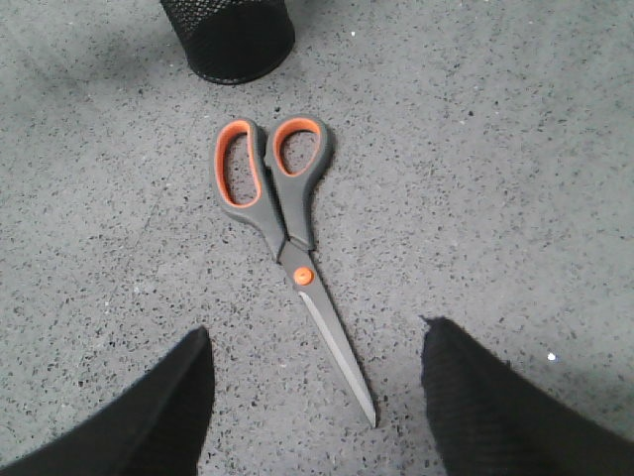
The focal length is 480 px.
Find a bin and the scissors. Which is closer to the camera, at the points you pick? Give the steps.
Bin: at (230, 37), depth ≈ 33.2 cm
Scissors: at (286, 239), depth ≈ 27.1 cm
Comparison: 27.1 < 33.2
Closer to the camera: scissors
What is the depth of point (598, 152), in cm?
27.2
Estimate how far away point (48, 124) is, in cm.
36.1
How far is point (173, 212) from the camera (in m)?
0.302
